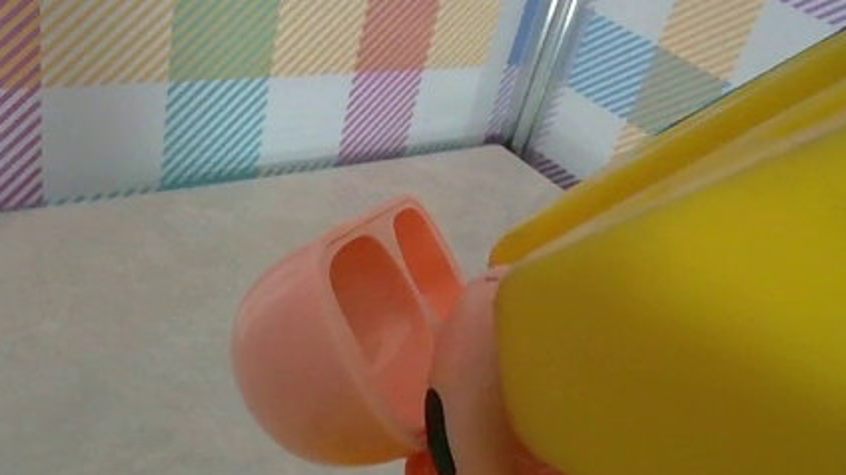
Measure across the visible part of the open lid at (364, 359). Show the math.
True span ≈ 1.9 cm
Edge pixels: (307, 246), (410, 451)
Apparent span = √((410 − 307)² + (451 − 246)²) = 229 px
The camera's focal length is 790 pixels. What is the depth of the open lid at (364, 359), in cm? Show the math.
Distance = focal length × true span / apparent span = 790 × 1.9 / 229 = 6.6 cm
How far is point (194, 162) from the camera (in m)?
0.636
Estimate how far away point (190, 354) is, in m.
0.469
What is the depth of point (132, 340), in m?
0.464
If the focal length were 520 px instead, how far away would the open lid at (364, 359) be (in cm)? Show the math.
Distance = focal length × true span / apparent span = 520 × 1.9 / 229 = 4.3 cm
